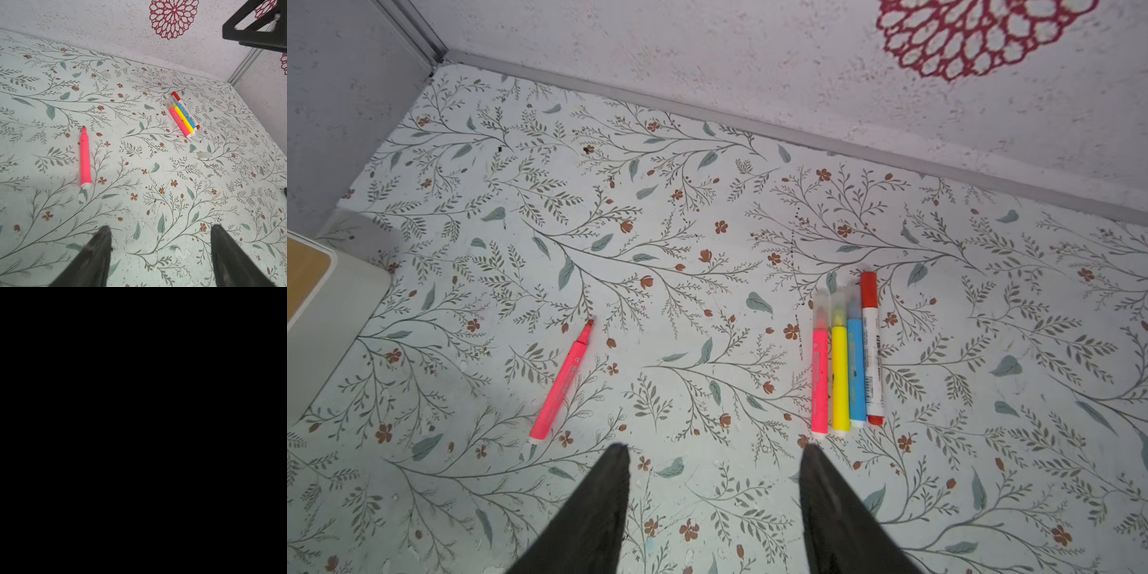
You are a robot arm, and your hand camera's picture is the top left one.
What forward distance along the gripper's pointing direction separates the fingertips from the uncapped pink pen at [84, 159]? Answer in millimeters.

179 mm

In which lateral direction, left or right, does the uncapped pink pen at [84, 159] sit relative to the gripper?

left

